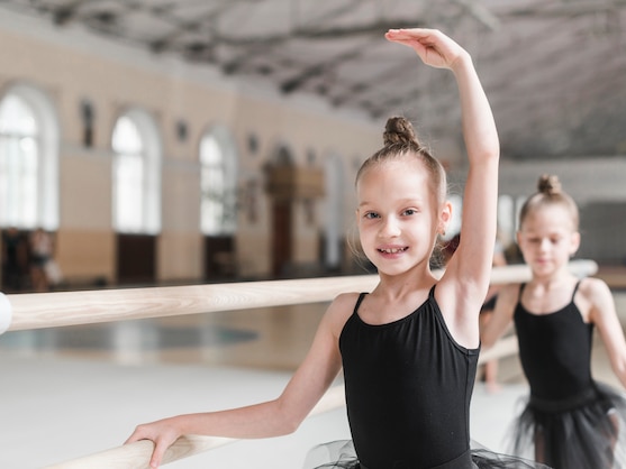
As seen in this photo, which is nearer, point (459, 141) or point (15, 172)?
point (15, 172)

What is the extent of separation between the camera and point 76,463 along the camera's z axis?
1.28 metres

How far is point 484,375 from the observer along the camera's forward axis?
18.2ft

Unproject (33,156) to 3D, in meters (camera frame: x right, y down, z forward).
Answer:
(-4.78, -1.33, 14.54)

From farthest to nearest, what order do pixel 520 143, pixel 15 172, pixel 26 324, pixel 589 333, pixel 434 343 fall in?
pixel 520 143
pixel 15 172
pixel 589 333
pixel 434 343
pixel 26 324

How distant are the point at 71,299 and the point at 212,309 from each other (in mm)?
384

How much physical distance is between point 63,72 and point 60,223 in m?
2.68

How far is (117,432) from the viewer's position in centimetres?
401

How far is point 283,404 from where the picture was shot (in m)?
1.60

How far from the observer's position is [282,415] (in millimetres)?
1593

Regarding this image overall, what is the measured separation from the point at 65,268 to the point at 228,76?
6720mm

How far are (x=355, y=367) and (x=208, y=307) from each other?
0.29 metres

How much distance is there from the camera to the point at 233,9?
16.8m

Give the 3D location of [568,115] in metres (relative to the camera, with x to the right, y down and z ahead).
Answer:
(7.33, -3.44, 24.74)

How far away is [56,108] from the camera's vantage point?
14.8 metres

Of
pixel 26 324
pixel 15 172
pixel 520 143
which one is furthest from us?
pixel 520 143

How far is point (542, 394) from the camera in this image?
8.58 feet

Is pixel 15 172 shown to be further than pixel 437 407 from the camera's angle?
Yes

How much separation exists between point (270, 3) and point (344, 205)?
33.5ft

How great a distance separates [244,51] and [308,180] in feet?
14.0

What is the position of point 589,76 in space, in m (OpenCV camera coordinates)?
(7.41, -4.23, 23.09)

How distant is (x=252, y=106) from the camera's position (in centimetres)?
2093
